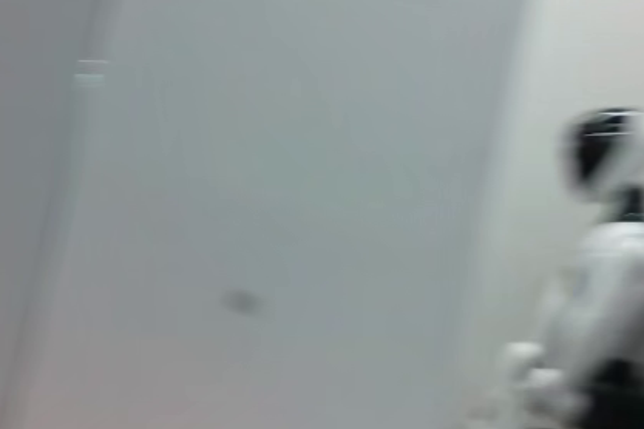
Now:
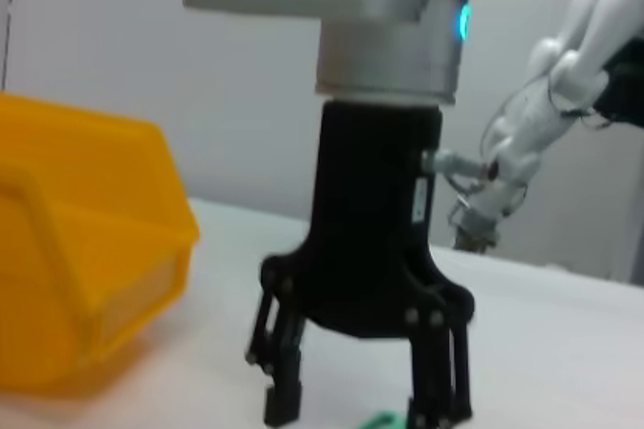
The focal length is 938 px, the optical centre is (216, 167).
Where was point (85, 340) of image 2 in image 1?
out of view
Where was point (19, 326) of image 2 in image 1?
out of view
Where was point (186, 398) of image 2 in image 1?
out of view
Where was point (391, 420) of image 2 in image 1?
out of view
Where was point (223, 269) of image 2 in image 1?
out of view
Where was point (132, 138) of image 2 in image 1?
out of view
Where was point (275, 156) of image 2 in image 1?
out of view
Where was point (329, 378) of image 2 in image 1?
out of view
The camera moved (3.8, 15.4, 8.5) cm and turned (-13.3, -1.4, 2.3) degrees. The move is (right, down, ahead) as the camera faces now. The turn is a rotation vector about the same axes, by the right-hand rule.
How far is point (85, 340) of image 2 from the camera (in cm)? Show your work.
Match in image 1: out of view, so can't triangulate
Depth by eye ≈ 43.0 cm
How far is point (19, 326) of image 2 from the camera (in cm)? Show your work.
Match in image 1: out of view, so can't triangulate
Depth by eye ≈ 43.9 cm
